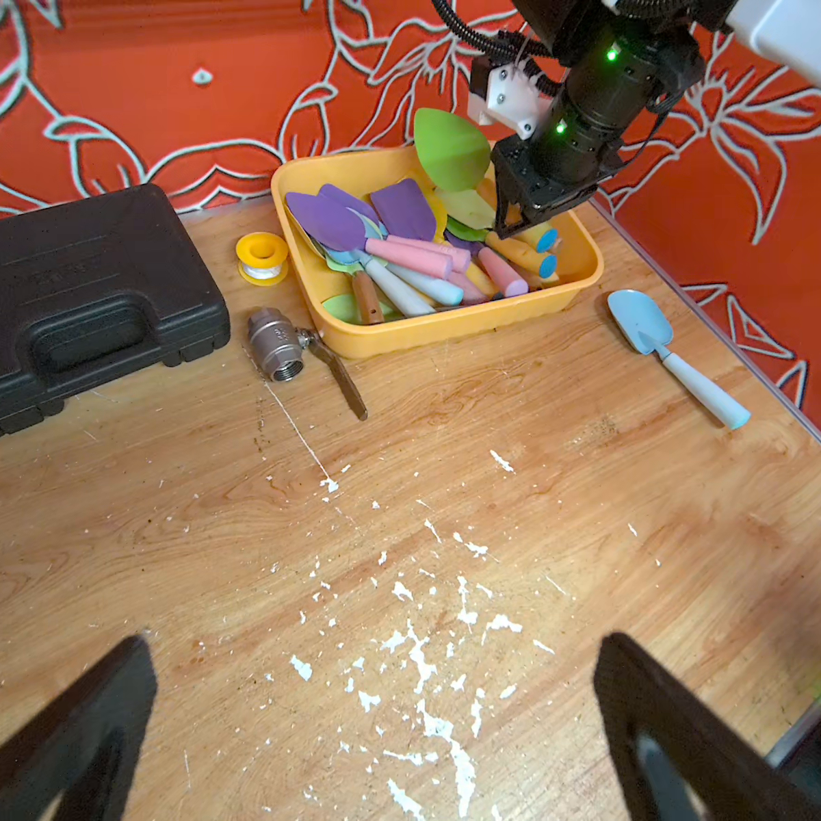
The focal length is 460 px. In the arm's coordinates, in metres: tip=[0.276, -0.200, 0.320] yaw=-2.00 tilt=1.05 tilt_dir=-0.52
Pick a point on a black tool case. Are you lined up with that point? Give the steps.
Black tool case: at (70, 295)
Going straight down, the gripper lands at: (311, 701)
Error right in the image: about -0.236 m
Error up in the image: about 0.287 m
Image right, in the arm's axes = (cos(yaw), sin(yaw)) = (cos(-2.00), sin(-2.00)) = (-0.416, -0.909)
Image up, in the arm's axes = (-sin(yaw), cos(yaw)) = (0.909, -0.416)
Move = error right * image right + error up * image up = -0.236 * (-0.416, -0.909) + 0.287 * (0.909, -0.416) = (0.359, 0.095) m
New position = tip + move = (0.276, -0.200) + (0.359, 0.095) = (0.635, -0.105) m
Length of the move = sqrt(0.359^2 + 0.095^2) = 0.371 m
Lined up (within 0.02 m)? 0.371 >= 0.02, so no
